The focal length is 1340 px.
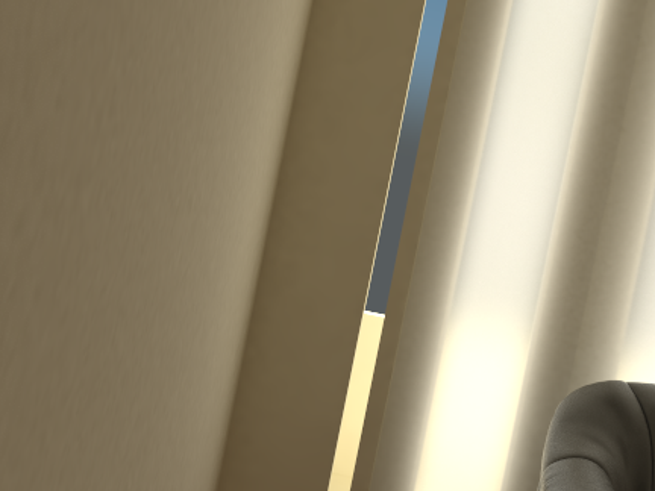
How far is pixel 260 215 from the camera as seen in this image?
399cm

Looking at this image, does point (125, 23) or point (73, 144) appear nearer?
point (73, 144)

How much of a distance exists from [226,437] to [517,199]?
1.20m

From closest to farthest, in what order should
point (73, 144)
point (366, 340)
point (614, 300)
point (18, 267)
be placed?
point (18, 267), point (73, 144), point (614, 300), point (366, 340)

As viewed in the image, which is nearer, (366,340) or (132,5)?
(132,5)

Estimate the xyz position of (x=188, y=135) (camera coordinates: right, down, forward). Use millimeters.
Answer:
(-259, -205, 2494)

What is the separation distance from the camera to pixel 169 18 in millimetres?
2098

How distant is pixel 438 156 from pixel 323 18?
0.57 m

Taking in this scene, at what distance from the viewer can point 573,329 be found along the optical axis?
4263 millimetres

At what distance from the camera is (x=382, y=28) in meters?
4.26

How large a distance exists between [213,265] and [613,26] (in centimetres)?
170

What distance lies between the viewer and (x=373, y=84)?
4275 millimetres

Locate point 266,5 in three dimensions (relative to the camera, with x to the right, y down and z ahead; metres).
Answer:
(-0.15, -0.57, 3.19)

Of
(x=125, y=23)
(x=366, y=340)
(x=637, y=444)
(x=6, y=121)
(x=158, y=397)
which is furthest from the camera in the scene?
(x=366, y=340)

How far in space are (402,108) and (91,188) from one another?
8.33 feet

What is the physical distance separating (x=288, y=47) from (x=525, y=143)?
865mm

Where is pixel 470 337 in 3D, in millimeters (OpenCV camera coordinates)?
(452, 288, 4287)

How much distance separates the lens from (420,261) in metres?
4.28

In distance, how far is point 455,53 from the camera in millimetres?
4250

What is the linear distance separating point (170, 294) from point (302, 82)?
5.76 feet

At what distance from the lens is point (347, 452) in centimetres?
588

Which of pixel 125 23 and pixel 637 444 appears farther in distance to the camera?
pixel 637 444

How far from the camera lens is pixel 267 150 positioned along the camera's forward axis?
12.6 feet
